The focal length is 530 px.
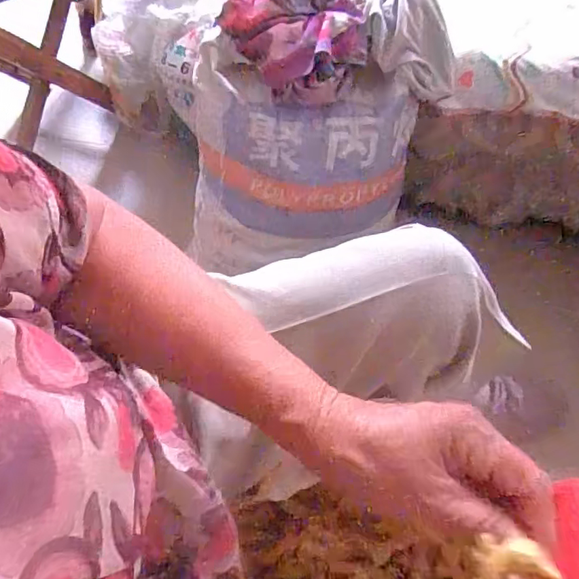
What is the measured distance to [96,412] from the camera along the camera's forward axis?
238 millimetres

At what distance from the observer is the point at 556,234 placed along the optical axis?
0.839 meters

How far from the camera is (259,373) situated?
0.299 meters

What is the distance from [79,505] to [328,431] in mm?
126

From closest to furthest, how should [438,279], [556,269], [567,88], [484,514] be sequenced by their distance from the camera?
[484,514], [438,279], [567,88], [556,269]

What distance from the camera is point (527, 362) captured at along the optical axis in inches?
37.39

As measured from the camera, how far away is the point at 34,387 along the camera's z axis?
21.7 centimetres

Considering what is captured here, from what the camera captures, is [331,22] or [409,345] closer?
[409,345]

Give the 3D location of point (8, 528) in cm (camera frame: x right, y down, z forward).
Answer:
(-9.6, 8.1, 18.8)

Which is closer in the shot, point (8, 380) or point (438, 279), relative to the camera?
point (8, 380)

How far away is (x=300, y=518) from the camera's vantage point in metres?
0.596

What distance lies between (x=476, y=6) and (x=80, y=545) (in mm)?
1309

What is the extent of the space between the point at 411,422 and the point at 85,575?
16.1 centimetres

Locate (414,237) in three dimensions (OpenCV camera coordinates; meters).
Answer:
(0.105, -0.045, 0.449)

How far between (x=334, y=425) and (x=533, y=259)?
71.0 cm

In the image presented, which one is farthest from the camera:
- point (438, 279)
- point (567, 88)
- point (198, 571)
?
point (567, 88)

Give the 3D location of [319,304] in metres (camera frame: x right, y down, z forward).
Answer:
(0.024, 0.010, 0.437)

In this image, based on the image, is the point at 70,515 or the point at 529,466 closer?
the point at 70,515

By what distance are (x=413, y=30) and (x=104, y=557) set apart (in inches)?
22.64

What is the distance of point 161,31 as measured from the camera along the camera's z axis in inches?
40.47

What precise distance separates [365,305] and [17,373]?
282 mm

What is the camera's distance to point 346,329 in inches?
17.44

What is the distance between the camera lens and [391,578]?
0.541 metres
